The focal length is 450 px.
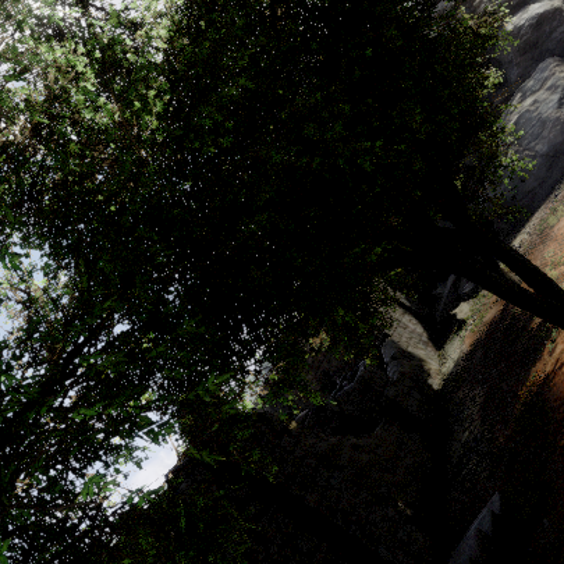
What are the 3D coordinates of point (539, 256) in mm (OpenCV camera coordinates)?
(8853, -846, 14176)

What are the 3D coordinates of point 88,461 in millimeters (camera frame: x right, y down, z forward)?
(-1642, 1572, 4132)

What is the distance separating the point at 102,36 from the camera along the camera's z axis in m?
7.10

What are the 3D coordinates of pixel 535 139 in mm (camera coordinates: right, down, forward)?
(10976, -6114, 17955)

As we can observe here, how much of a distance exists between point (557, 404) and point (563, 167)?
1272 centimetres

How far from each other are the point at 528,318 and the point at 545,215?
630cm

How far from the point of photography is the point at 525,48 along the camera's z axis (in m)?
19.5

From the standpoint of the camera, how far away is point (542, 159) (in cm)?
1761

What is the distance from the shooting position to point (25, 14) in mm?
4147

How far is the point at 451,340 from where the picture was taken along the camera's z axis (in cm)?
1872

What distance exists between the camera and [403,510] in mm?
10448

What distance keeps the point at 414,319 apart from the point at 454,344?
165 inches

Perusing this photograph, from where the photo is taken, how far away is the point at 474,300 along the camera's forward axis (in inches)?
741

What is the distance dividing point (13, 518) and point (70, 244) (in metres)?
1.53

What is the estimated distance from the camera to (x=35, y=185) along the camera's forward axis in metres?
5.19

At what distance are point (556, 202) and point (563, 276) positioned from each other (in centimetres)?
574

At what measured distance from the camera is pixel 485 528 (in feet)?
25.1
